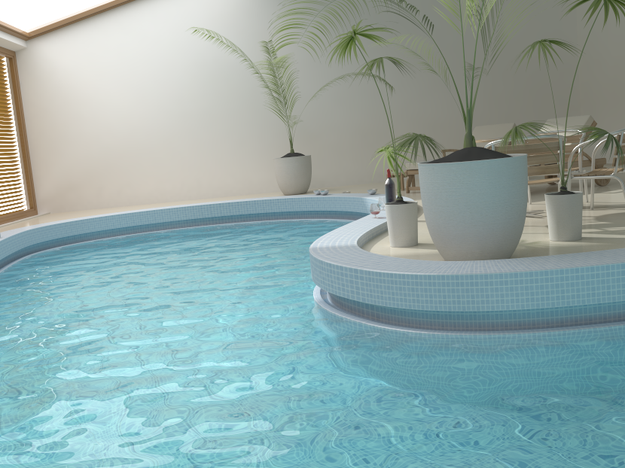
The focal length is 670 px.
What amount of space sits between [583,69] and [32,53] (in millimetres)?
10004

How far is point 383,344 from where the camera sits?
3.56 meters

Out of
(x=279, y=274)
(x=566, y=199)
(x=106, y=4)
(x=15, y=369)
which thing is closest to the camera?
(x=15, y=369)

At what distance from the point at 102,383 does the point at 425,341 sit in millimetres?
1669

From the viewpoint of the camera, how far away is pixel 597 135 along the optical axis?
14.3ft

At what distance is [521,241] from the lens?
482cm

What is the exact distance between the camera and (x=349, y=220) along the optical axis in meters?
9.16

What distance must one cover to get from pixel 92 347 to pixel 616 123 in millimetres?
9958

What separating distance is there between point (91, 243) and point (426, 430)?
25.0 feet

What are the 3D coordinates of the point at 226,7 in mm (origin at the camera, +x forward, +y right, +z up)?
(11997, -1562, 4097)

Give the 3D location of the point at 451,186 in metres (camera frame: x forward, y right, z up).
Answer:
(3.97, 0.82, 0.28)

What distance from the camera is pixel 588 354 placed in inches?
125

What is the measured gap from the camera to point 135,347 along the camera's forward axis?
3901 millimetres

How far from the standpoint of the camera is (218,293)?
5.21 metres

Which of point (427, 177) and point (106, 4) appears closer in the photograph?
point (427, 177)

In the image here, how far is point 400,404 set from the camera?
275 centimetres

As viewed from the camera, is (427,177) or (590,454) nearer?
(590,454)

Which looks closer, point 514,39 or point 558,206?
point 558,206

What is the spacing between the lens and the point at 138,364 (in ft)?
11.7

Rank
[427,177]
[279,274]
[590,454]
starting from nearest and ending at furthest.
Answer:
1. [590,454]
2. [427,177]
3. [279,274]

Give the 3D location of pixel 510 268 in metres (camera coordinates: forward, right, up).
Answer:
(3.59, 1.04, -0.18)

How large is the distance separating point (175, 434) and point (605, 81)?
1091 cm

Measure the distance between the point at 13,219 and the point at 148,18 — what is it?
431 cm
